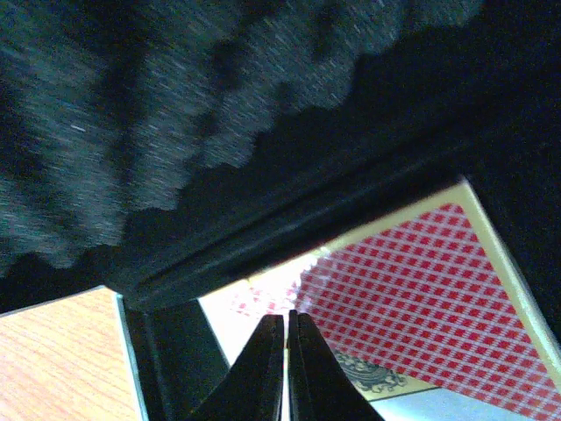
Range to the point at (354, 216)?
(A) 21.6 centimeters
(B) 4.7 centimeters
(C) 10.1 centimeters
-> (C) 10.1 centimeters
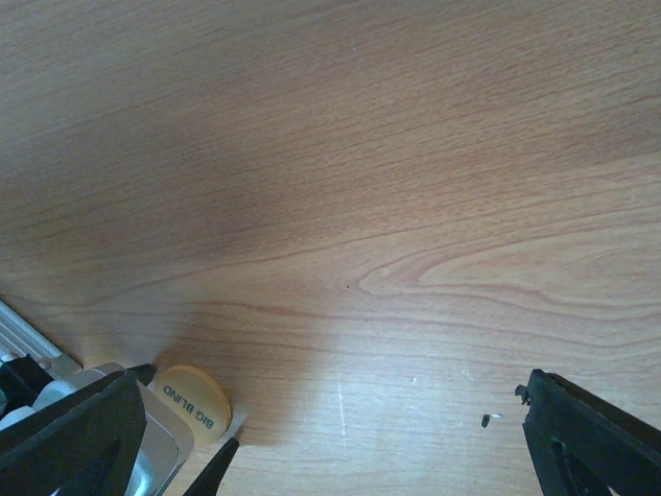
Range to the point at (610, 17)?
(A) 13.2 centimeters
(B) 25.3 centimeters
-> (A) 13.2 centimeters
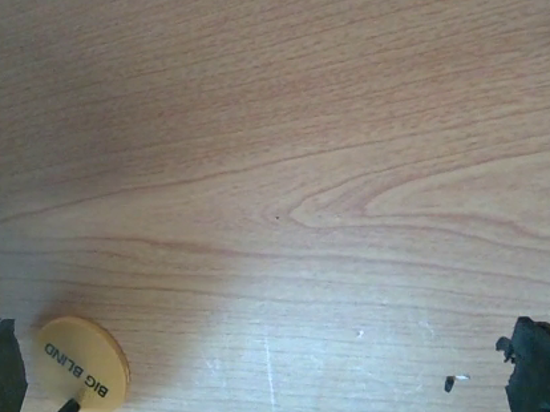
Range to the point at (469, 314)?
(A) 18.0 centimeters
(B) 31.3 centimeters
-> (A) 18.0 centimeters
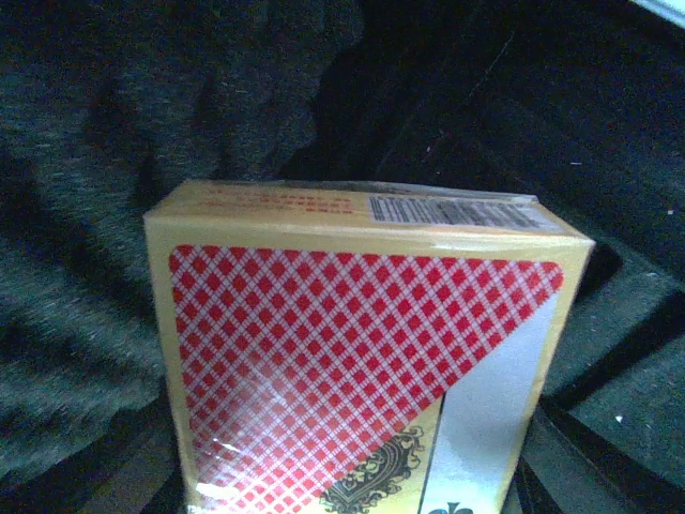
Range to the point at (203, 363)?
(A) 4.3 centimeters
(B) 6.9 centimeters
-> (B) 6.9 centimeters
